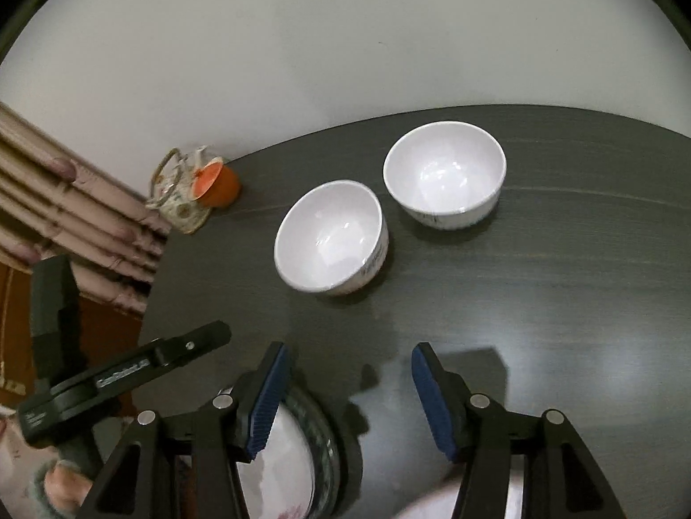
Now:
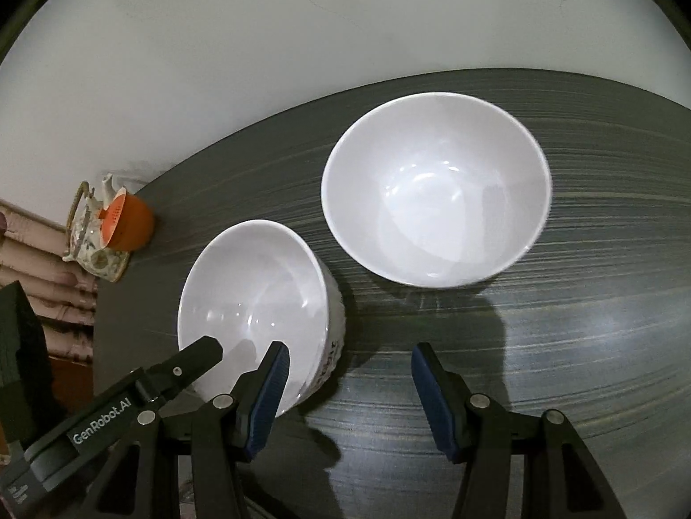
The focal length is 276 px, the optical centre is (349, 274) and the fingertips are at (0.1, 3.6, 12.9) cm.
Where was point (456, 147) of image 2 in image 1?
[463, 156]
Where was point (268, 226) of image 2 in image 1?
[351, 185]
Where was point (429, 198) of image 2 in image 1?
[445, 184]
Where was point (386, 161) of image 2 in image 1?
[421, 158]
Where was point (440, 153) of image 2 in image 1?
[453, 159]
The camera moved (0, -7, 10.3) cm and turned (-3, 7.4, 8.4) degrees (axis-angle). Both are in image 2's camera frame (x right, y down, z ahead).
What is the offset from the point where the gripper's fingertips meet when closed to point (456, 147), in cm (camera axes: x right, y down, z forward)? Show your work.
Same point in image 1: (463, 156)
Lens distortion: too large to triangulate
Depth by eye ≈ 14.3 cm
Right of the camera ≈ 6.3 cm
Down from the camera ≈ -7.6 cm
Offset = (right, down, depth) - fingertips = (6.3, -7.6, 14.3) - (0.1, 3.6, 12.9) = (6.2, -11.2, 1.4) cm
Between the fingers? no
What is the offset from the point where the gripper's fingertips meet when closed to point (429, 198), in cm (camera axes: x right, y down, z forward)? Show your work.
Same point in image 1: (445, 184)
Lens distortion: too large to triangulate
Depth by eye ≈ 16.5 cm
Right of the camera ≈ 5.0 cm
Down from the camera ≈ -4.8 cm
Offset = (right, down, depth) - fingertips = (5.0, -4.8, 16.5) - (0.1, 3.6, 12.9) = (4.9, -8.4, 3.6) cm
Between the fingers? no
